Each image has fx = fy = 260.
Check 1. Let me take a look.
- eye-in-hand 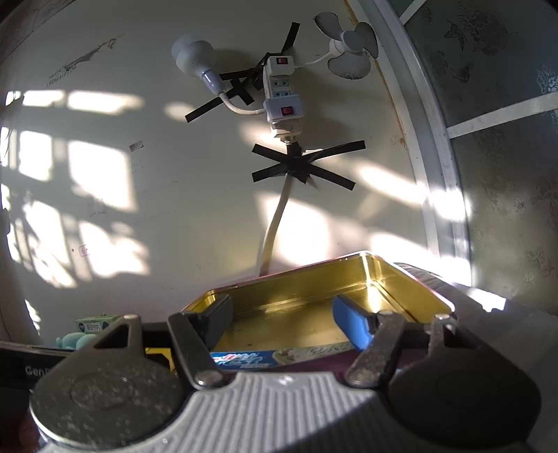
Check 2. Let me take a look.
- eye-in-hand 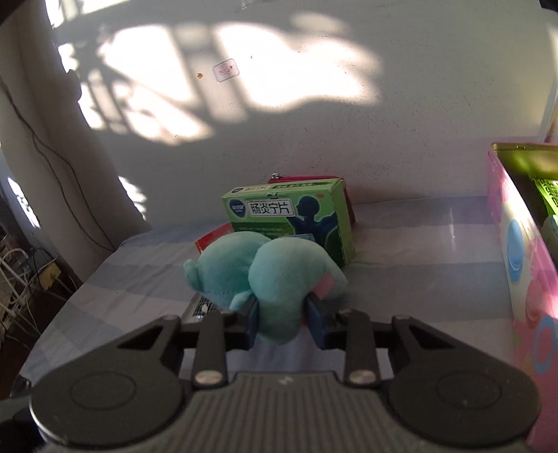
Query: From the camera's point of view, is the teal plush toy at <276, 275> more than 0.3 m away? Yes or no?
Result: no
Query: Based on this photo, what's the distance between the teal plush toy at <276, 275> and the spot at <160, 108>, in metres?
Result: 0.342 m
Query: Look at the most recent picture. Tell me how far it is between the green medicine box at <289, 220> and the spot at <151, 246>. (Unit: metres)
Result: 0.331 m
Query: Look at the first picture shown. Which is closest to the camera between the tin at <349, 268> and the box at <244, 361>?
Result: the box
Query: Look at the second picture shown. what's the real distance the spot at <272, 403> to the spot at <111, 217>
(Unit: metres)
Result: 0.666 m
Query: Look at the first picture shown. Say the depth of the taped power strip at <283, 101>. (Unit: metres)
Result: 0.403 m
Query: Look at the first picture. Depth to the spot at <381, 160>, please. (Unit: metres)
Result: 0.498 m
